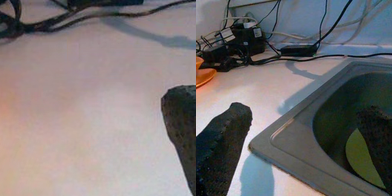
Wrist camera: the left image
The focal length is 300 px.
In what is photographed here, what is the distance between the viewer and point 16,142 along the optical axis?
0.239 metres

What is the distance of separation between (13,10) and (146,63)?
287 mm

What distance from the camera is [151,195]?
20.3 cm

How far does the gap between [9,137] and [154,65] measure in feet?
0.611

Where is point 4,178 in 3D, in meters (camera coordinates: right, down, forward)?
(-0.067, 0.058, 0.210)

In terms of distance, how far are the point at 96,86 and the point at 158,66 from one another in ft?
0.267

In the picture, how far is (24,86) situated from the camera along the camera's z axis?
0.310 m

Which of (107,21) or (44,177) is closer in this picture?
(44,177)

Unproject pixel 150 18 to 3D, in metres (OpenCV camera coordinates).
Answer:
(0.079, -0.121, 0.470)

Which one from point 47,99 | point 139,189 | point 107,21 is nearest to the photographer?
point 139,189

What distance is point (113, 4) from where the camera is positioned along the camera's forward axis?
0.515 metres

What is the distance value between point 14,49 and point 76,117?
168mm

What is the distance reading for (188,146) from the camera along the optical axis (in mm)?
92

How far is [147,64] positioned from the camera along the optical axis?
1.156 ft

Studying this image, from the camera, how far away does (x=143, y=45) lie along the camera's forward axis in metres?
0.393

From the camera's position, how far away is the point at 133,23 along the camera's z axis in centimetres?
45.3

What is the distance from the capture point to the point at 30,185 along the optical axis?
0.206 m

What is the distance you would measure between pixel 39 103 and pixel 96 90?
2.33 inches

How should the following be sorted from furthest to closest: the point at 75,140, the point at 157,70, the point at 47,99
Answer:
the point at 157,70 → the point at 47,99 → the point at 75,140

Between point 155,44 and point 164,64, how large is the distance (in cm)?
5.2

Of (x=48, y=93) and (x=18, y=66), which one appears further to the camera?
(x=18, y=66)

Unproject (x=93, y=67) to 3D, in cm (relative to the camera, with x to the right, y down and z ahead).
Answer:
(-0.6, -3.6, 34.7)

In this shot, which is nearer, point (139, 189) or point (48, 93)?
point (139, 189)
